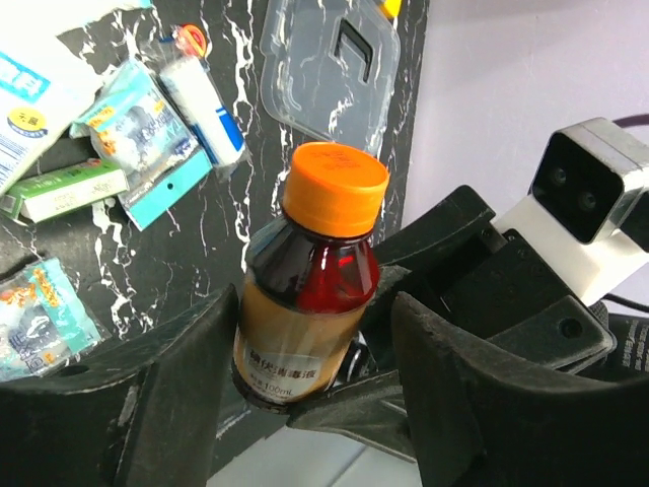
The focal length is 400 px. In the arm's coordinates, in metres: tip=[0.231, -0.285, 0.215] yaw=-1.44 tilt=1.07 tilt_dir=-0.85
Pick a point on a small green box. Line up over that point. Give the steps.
Small green box: pixel (37, 198)
Spot straight below the gripper: (60, 215)
Gap right in the picture ≈ -0.023 m
Gap up in the picture ≈ 0.020 m
Picture right, in the arm's axes = (cos(yaw), sin(yaw)) = (cos(-1.44), sin(-1.44)) = (0.130, -0.991)
Picture up, in the arm's axes = (-sin(yaw), cos(yaw)) = (0.991, 0.130)
Move = gap right × picture right + gap up × picture up = -0.023 × (0.130, -0.991) + 0.020 × (0.991, 0.130) = (0.017, 0.025) m
New position = tip + move = (0.231, -0.285) + (0.017, 0.025) = (0.248, -0.260) m
Distance to move = √(0.017² + 0.025²) = 0.030 m
Lined up to begin with (within 0.02 m)? 0.030 ≥ 0.02, so no
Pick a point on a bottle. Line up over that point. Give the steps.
Bottle: pixel (311, 276)
Spot straight below the gripper: (60, 215)
Gap right in the picture ≈ -0.022 m, after correcting for the viewing angle (in raw pixels, the point is right of the landing spot)
Gap up in the picture ≈ 0.021 m, after correcting for the viewing angle (in raw pixels, the point is below the landing spot)
Picture right, in the arm's axes = (cos(yaw), sin(yaw)) = (cos(-1.44), sin(-1.44)) = (0.130, -0.991)
Picture up, in the arm's axes = (-sin(yaw), cos(yaw)) = (0.991, 0.130)
Move = gap right × picture right + gap up × picture up = -0.022 × (0.130, -0.991) + 0.021 × (0.991, 0.130) = (0.018, 0.025) m
New position = tip + move = (0.231, -0.285) + (0.018, 0.025) = (0.249, -0.260) m
Distance to move = √(0.018² + 0.025²) = 0.031 m
Lined up to begin with (within 0.02 m)? 0.031 ≥ 0.02, so no
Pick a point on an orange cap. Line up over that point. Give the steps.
Orange cap: pixel (337, 183)
Spot straight below the gripper: (60, 215)
Gap right in the picture ≈ -0.020 m, after correcting for the viewing angle (in raw pixels, the point is right of the landing spot)
Gap up in the picture ≈ 0.049 m
Picture right, in the arm's axes = (cos(yaw), sin(yaw)) = (cos(-1.44), sin(-1.44)) = (0.130, -0.991)
Picture up, in the arm's axes = (-sin(yaw), cos(yaw)) = (0.991, 0.130)
Move = gap right × picture right + gap up × picture up = -0.020 × (0.130, -0.991) + 0.049 × (0.991, 0.130) = (0.046, 0.026) m
New position = tip + move = (0.231, -0.285) + (0.046, 0.026) = (0.277, -0.259) m
Distance to move = √(0.046² + 0.026²) = 0.053 m
Lined up to begin with (within 0.02 m)? 0.053 ≥ 0.02, so no
